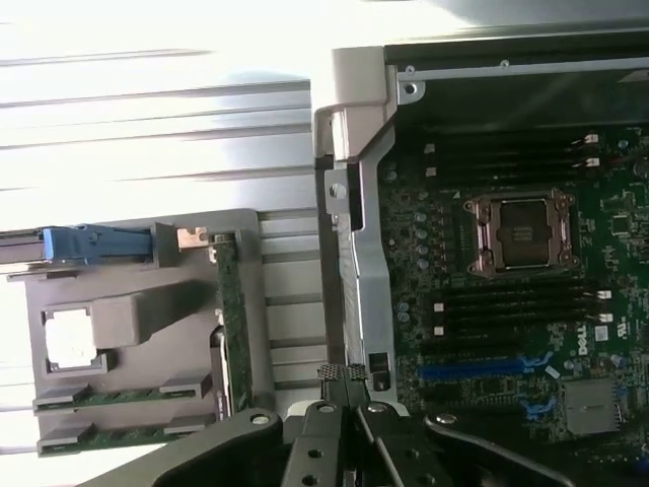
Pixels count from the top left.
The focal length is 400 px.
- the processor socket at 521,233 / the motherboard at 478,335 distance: 98 millimeters
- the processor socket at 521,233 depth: 354 millimeters
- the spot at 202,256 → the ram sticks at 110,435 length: 184 millimeters
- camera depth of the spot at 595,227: 358 millimeters
